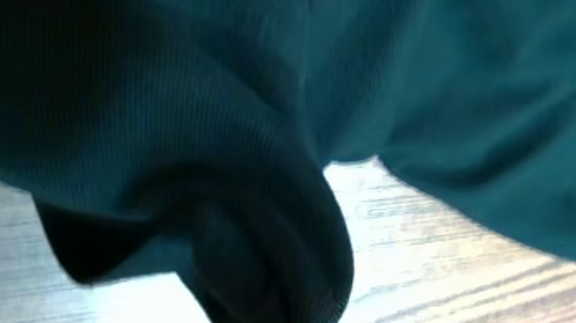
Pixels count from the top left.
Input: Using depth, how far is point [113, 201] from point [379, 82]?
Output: About 9.5 cm.
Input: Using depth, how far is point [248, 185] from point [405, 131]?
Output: About 8.1 cm.
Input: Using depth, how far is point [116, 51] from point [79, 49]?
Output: About 1.0 cm.
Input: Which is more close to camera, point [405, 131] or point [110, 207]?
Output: Point [110, 207], it seems.
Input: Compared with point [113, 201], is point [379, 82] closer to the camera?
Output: No.
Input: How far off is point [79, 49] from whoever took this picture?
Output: I'd say 13.9 cm.
